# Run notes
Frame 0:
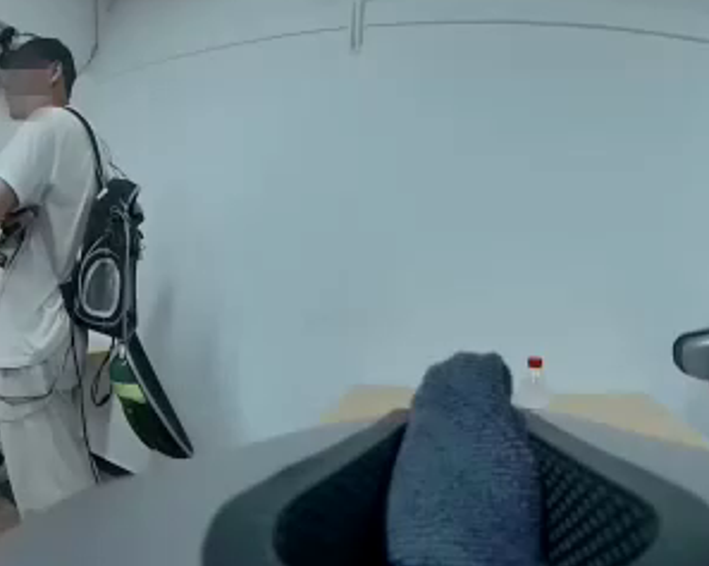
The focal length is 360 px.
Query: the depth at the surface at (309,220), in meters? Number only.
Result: 1.48
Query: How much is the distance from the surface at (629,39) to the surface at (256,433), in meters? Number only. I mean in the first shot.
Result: 2.29
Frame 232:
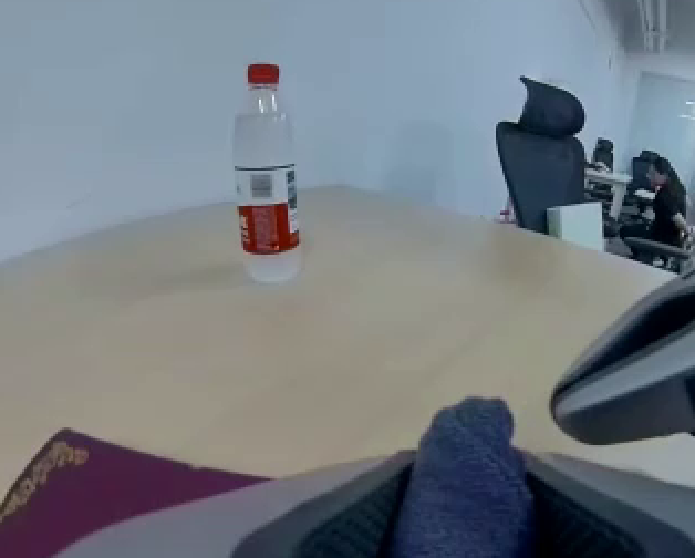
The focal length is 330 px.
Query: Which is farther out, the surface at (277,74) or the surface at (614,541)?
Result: surface at (277,74)
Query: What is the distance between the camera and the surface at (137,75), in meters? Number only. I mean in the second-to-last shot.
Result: 2.02
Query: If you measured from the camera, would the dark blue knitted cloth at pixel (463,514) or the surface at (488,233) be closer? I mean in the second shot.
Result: dark blue knitted cloth at pixel (463,514)
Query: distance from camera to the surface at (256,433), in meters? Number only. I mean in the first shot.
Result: 1.59
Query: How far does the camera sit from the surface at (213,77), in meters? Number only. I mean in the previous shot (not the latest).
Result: 1.74
